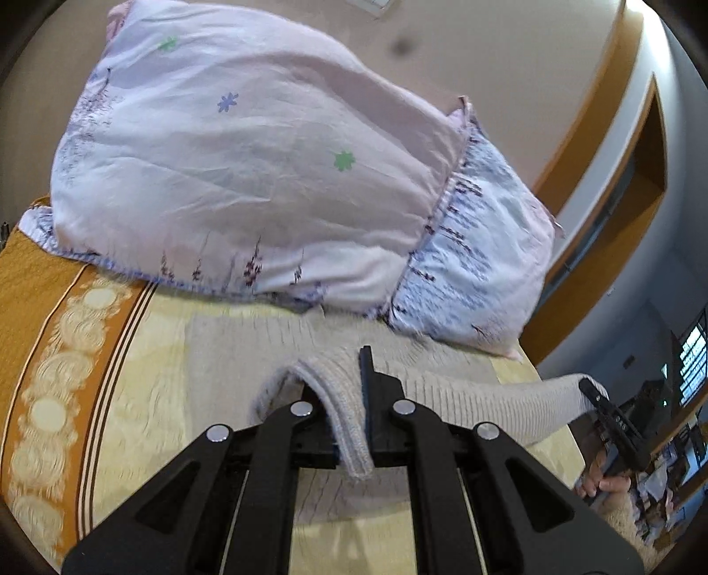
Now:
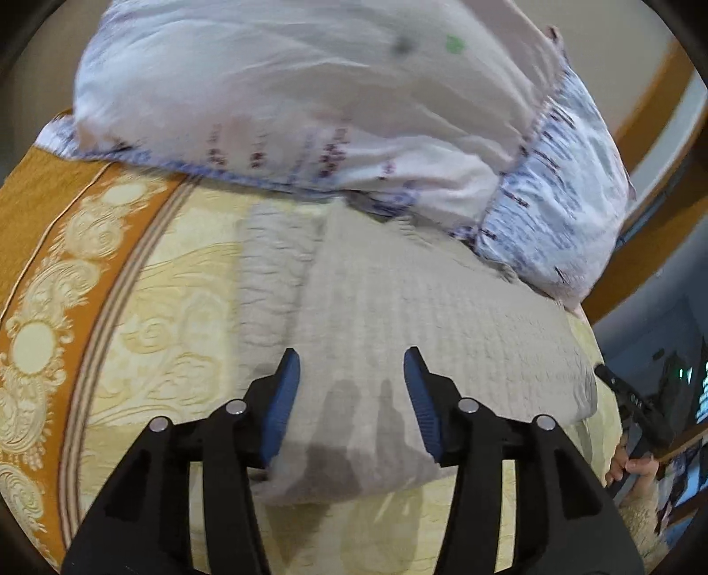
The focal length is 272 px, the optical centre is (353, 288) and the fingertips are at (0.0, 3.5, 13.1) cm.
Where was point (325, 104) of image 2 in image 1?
[242, 231]
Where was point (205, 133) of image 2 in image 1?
[156, 256]
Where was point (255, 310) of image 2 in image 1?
[200, 394]
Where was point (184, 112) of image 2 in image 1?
[140, 239]
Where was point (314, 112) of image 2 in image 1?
[234, 239]
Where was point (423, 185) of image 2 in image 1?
[328, 282]
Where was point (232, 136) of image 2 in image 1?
[177, 259]
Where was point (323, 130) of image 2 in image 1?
[242, 252]
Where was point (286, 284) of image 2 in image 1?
[220, 374]
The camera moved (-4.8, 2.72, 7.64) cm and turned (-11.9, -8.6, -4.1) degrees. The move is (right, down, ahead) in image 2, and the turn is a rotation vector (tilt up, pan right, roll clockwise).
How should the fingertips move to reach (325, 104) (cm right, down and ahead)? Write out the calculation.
Match in image 1: (242, 231)
Lens distortion: too large to triangulate
Depth by eye ≈ 17.7 cm
Right of the camera ≈ -2.1 cm
Down from the camera ≈ -14.5 cm
Offset = (right, down, depth) − fingertips = (-2.1, -14.5, 17.7) − (0.0, 3.5, 13.1) = (-2.1, -18.0, 4.6) cm
Between the fingers? no
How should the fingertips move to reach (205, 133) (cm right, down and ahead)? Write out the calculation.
Match in image 1: (156, 256)
Lens distortion: too large to triangulate
Depth by eye ≈ 16.9 cm
Right of the camera ≈ -11.9 cm
Down from the camera ≈ -12.5 cm
Offset = (right, down, depth) − fingertips = (-11.9, -12.5, 16.9) − (0.0, 3.5, 13.1) = (-11.9, -16.0, 3.8) cm
Between the fingers? no
